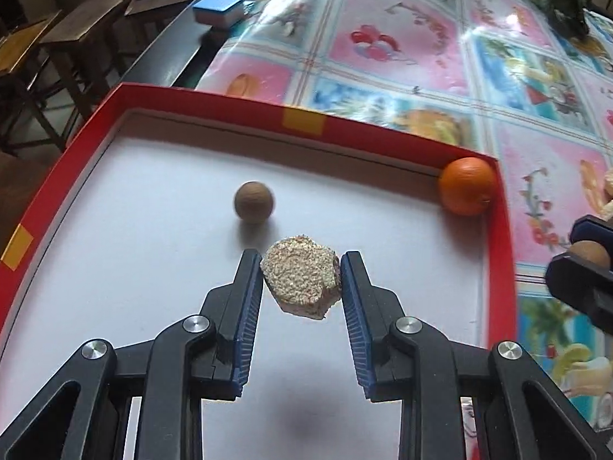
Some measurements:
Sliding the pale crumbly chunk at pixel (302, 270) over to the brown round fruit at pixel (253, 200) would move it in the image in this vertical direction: up.
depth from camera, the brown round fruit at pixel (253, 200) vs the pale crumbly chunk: farther
